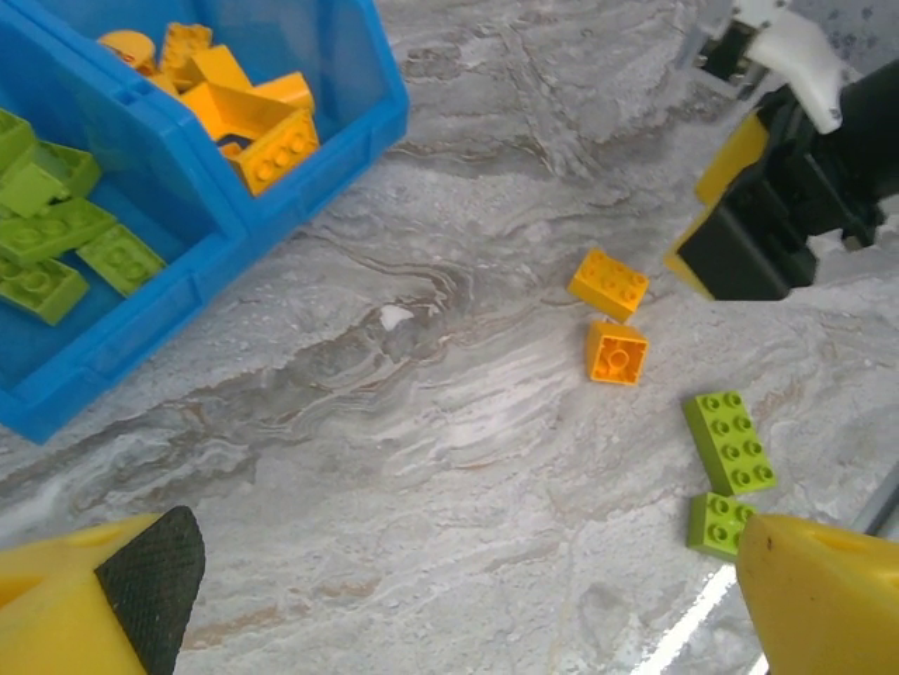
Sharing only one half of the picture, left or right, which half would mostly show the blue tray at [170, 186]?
left
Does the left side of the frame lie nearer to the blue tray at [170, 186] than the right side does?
yes
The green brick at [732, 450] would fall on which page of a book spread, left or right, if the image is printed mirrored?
left
